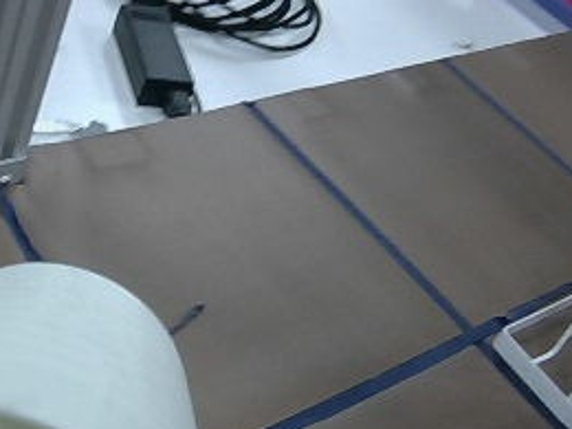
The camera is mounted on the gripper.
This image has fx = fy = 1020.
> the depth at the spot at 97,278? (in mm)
208
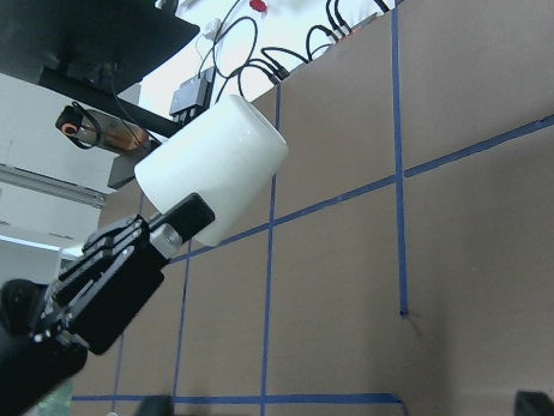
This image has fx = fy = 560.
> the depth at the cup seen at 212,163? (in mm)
406
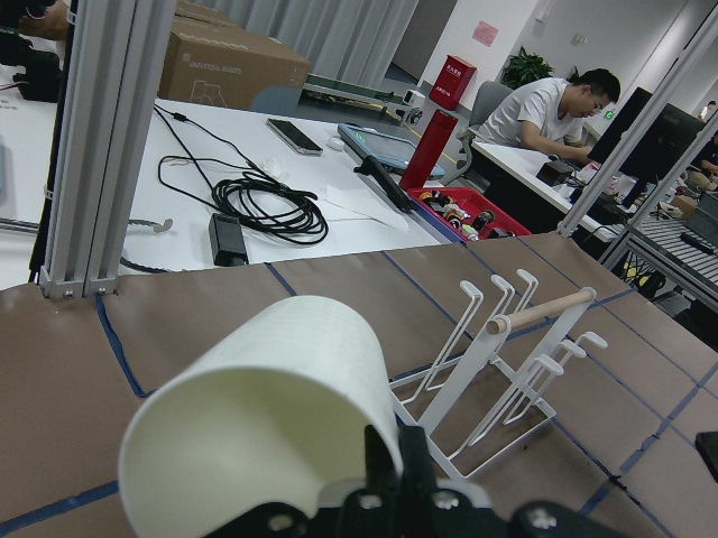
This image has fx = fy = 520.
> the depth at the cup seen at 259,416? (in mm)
203
